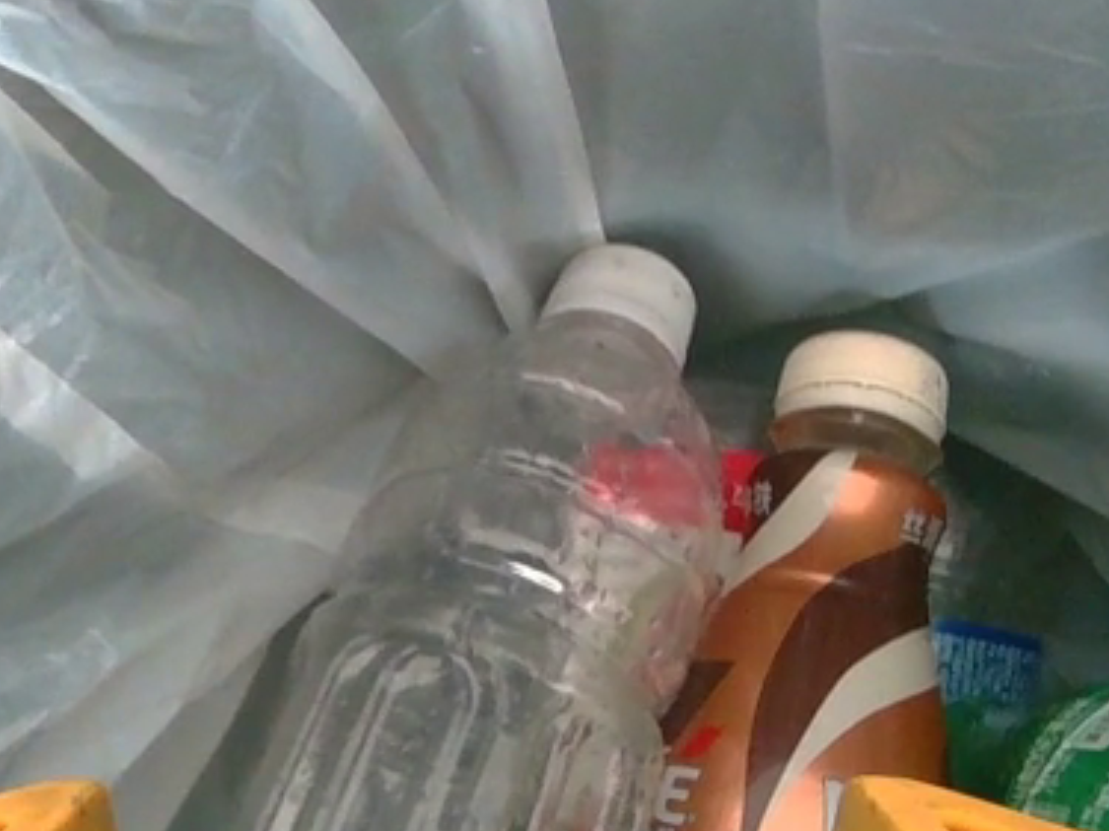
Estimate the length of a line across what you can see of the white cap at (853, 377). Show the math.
Physical size ~ 3.1 cm
Edge pixels: (784, 366), (947, 394)
Size in the image = sqrt((947 - 784)**2 + (394 - 366)**2) = 165 px
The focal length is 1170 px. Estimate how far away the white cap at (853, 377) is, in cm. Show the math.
Distance from the camera = focal length * physical size / size in the image = 1170 * 3.1 / 165 = 22.0 cm
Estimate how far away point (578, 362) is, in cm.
20.5
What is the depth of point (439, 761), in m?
0.156
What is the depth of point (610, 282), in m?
0.218
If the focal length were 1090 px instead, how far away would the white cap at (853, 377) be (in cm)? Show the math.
Distance from the camera = focal length * physical size / size in the image = 1090 * 3.1 / 165 = 20.5 cm
